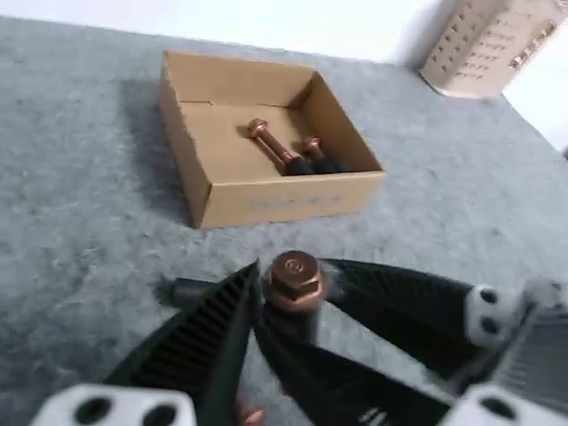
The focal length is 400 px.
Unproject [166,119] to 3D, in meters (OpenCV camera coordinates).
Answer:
(-0.099, -0.077, 0.334)

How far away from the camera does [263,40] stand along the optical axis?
1.652ft

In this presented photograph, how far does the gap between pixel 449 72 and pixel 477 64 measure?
0.137ft

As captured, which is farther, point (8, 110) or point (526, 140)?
point (526, 140)

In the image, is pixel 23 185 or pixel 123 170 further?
pixel 123 170

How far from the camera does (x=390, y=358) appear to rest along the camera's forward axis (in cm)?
28.2

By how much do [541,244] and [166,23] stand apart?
0.478 m

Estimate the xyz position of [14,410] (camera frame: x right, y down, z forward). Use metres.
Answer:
(-0.129, 0.095, 0.190)

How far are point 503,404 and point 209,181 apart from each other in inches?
8.39

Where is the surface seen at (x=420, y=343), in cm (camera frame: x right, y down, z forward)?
(4.5, 4.4, 13.4)

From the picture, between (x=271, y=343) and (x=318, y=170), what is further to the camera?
(x=318, y=170)

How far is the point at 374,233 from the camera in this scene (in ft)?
1.175

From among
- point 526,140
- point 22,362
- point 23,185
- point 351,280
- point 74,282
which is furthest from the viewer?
point 526,140

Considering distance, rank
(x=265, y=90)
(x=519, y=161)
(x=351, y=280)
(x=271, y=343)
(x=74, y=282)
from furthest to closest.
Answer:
(x=519, y=161)
(x=265, y=90)
(x=74, y=282)
(x=351, y=280)
(x=271, y=343)

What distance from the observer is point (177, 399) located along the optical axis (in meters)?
0.073

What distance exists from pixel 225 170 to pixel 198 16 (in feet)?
0.716

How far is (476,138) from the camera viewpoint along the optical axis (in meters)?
0.549

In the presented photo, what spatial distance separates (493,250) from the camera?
1.324ft

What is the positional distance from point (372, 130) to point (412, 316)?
36.9 cm

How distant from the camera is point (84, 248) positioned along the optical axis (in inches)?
10.01

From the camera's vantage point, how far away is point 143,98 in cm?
36.4

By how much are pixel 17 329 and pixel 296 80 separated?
31.9 centimetres

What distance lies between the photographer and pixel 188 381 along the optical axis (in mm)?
85
